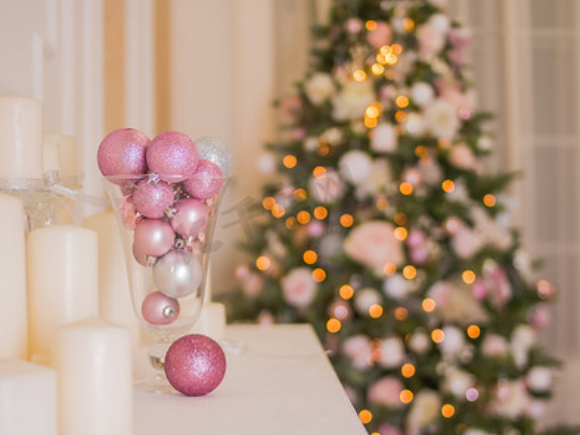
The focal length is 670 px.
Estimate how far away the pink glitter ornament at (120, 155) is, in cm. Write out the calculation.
Edge pixels: (123, 128), (123, 182)
Real size ≈ 6.3 cm
Size in pixels = 182 − 128 = 54 px
Depth = focal length × real size / size in pixels = 670 × 6.3 / 54 = 78.2 cm
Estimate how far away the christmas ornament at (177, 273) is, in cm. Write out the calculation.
Edge pixels: (152, 273), (203, 274)
Real size ≈ 6.0 cm
Size in pixels = √((203 − 152)² + (274 − 273)²) = 51 px
Depth = focal length × real size / size in pixels = 670 × 6.0 / 51 = 78.8 cm
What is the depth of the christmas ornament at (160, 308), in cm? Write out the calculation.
Edge pixels: (140, 308), (180, 308)
Real size ≈ 4.8 cm
Size in pixels = 180 − 140 = 40 px
Depth = focal length × real size / size in pixels = 670 × 4.8 / 40 = 80.4 cm
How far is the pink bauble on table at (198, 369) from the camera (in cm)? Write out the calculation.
Edge pixels: (163, 365), (226, 365)
Real size ≈ 7.4 cm
Size in pixels = 226 − 163 = 63 px
Depth = focal length × real size / size in pixels = 670 × 7.4 / 63 = 78.7 cm
